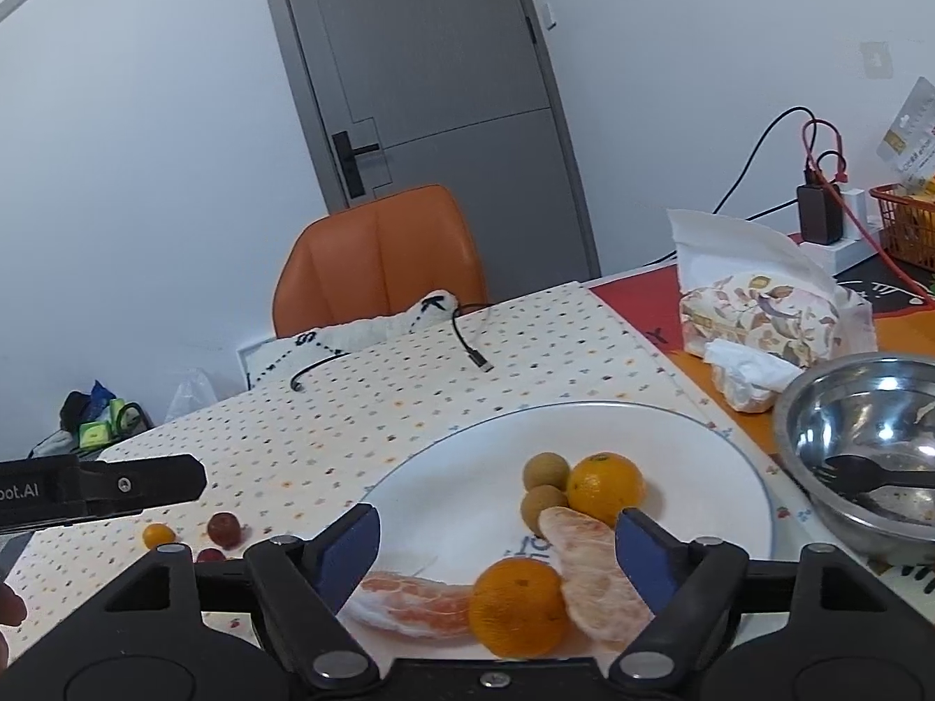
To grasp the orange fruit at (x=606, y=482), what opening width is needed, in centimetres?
3.7 cm
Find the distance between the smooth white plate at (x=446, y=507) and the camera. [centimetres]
28.8 cm
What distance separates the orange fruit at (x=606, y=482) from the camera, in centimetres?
23.9 cm
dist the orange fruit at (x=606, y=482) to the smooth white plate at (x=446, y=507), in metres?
0.096 m
